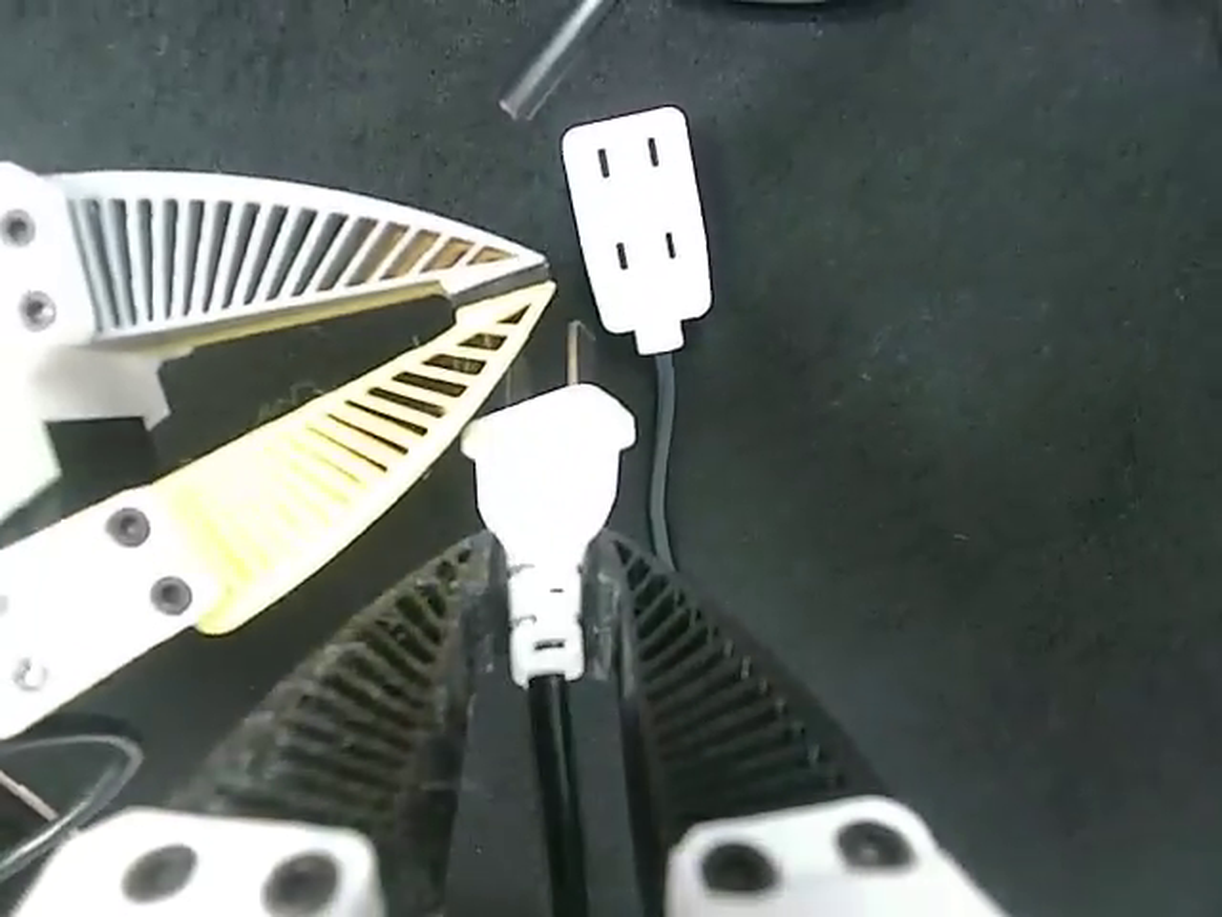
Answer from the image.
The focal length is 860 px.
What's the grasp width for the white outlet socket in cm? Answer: 3cm
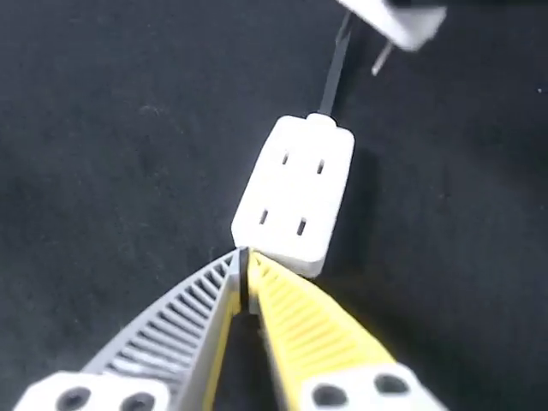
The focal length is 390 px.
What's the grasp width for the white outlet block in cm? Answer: 3cm
